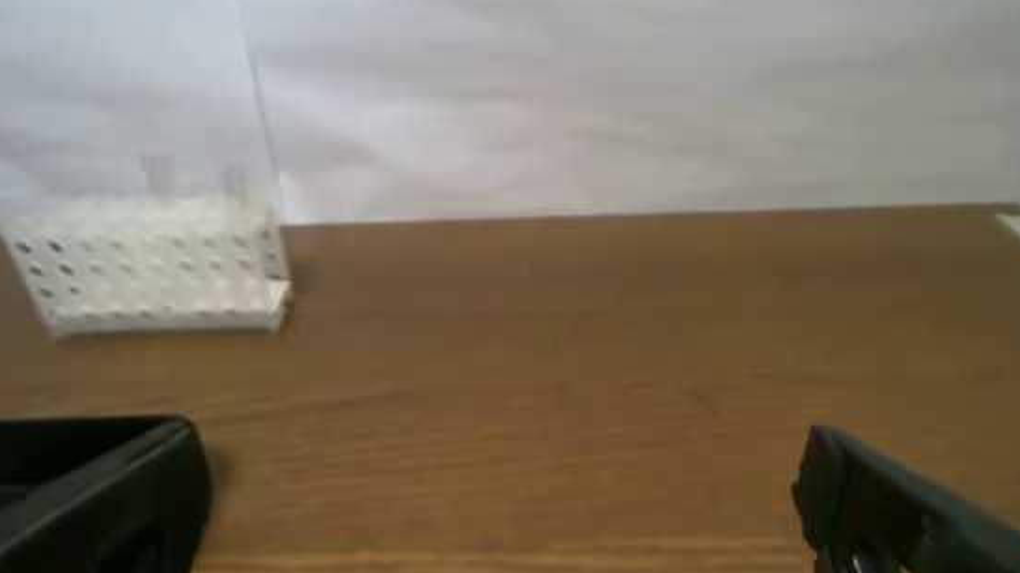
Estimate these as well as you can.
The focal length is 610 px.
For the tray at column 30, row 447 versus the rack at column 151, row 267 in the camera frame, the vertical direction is down.
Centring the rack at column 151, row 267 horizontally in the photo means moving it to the right.
